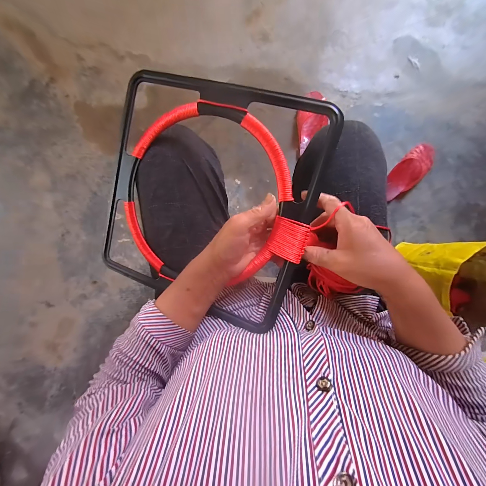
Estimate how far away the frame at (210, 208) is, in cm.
32.8
